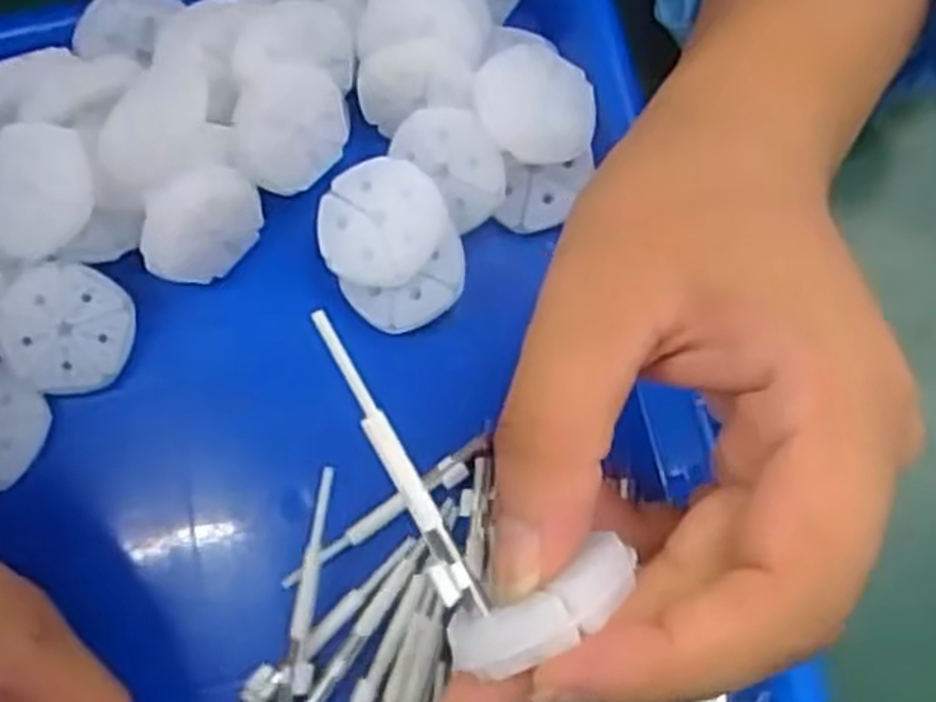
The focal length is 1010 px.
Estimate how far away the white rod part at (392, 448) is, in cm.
19.3
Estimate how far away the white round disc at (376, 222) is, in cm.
29.6
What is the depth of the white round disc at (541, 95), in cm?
30.0
